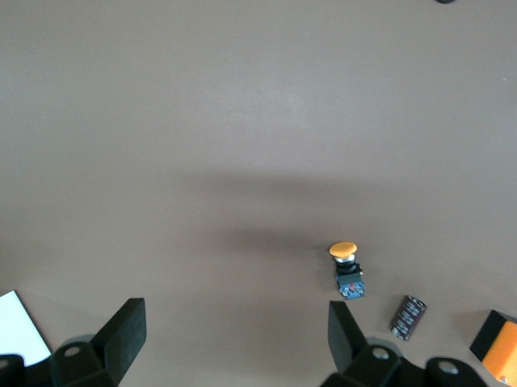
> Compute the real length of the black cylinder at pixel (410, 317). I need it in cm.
6.7 centimeters
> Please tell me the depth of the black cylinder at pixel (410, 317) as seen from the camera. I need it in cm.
46.2 centimeters
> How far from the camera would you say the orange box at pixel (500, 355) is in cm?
43.9 centimeters
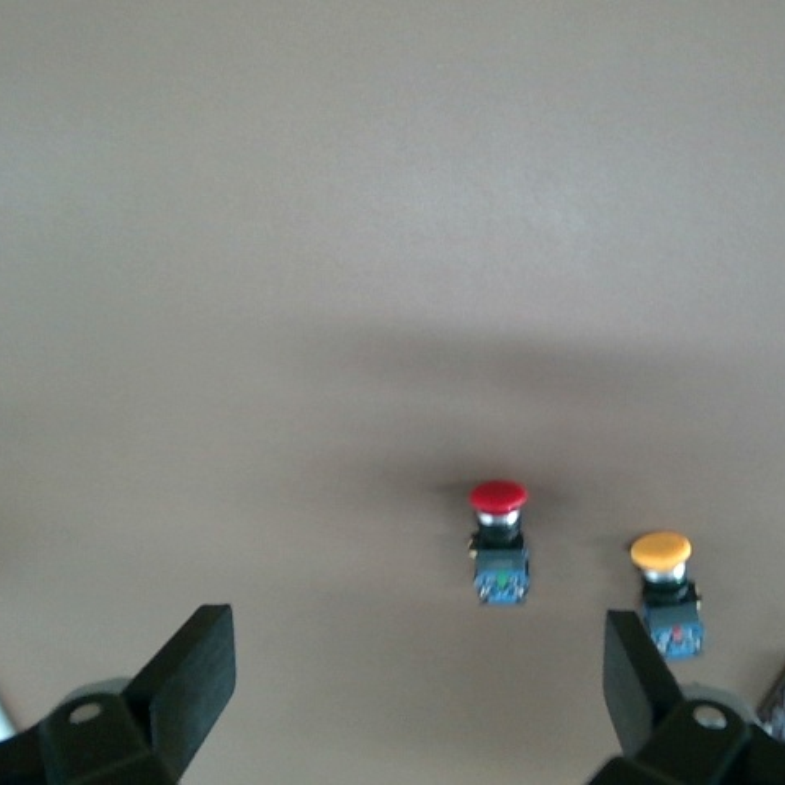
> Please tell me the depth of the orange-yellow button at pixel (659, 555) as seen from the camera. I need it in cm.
41.3 centimeters
